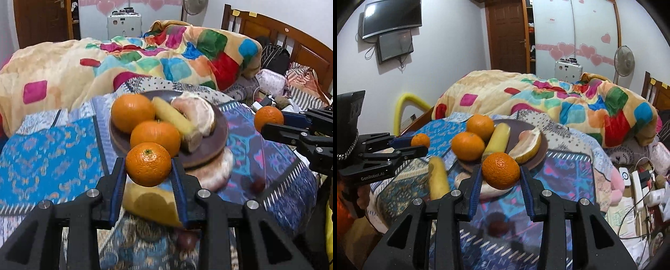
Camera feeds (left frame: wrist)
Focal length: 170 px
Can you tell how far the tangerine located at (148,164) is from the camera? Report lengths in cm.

11 cm

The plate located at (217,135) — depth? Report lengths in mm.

255 mm

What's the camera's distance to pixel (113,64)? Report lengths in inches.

18 in

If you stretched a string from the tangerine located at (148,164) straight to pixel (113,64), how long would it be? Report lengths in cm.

46 cm

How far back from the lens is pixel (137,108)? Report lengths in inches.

9 in

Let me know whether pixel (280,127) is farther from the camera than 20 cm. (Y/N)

N

